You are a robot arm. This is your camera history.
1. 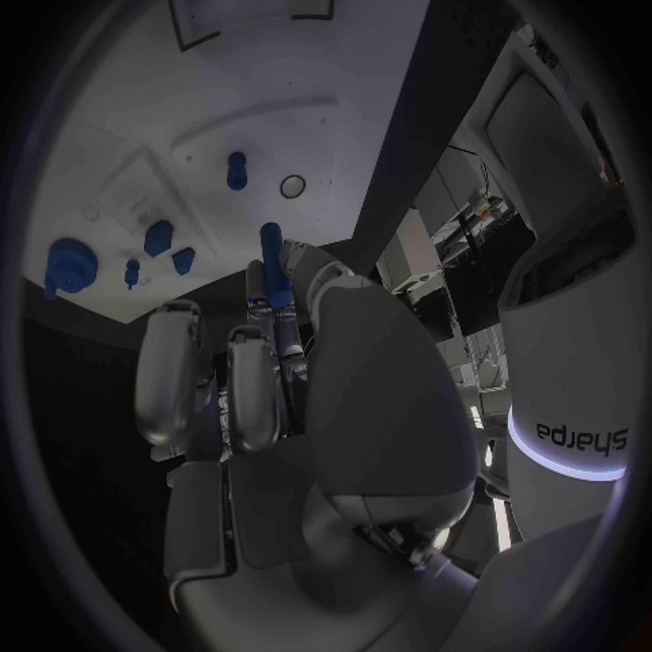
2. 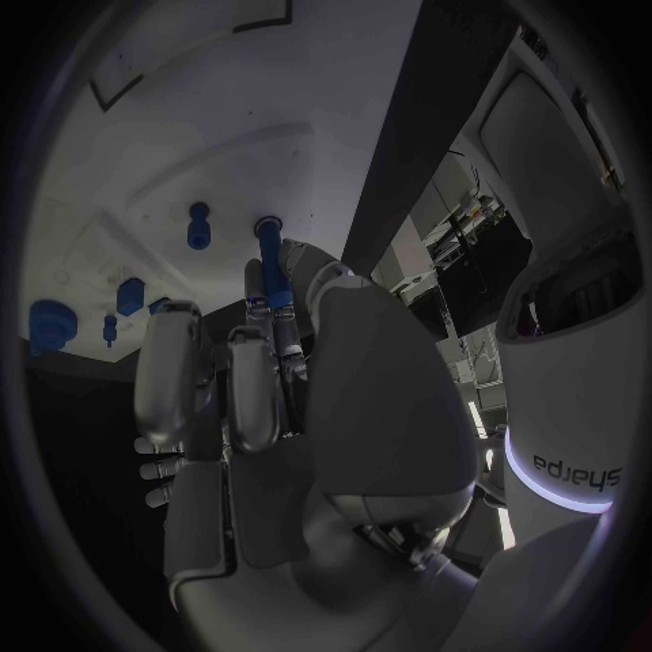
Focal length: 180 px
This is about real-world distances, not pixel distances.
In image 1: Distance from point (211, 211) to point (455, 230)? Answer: 122.4 cm
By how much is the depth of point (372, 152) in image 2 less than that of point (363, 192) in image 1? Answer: 7.0 cm
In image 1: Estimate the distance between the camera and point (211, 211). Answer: 12.4 cm
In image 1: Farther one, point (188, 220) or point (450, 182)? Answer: point (450, 182)
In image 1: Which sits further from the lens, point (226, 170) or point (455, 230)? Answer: point (455, 230)
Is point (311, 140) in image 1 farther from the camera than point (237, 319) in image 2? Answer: no
